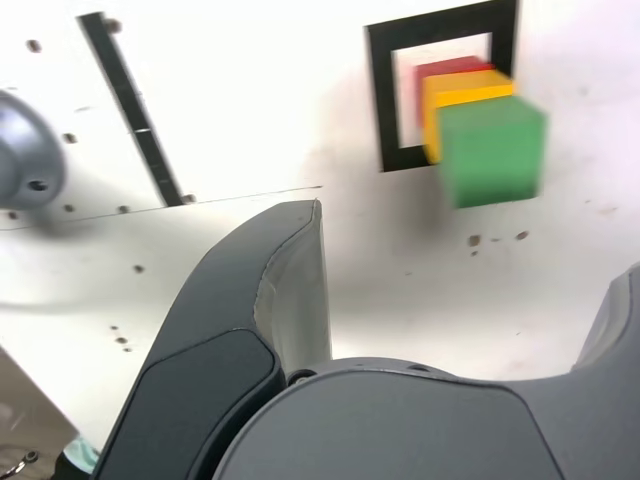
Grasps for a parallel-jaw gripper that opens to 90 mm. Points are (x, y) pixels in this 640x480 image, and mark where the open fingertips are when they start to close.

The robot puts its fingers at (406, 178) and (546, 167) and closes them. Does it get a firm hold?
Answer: Yes

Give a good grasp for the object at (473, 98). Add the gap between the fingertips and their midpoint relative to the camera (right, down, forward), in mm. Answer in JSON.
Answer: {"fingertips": [[424, 191], [550, 87]], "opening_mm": 74, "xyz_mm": [82, -48, 193]}

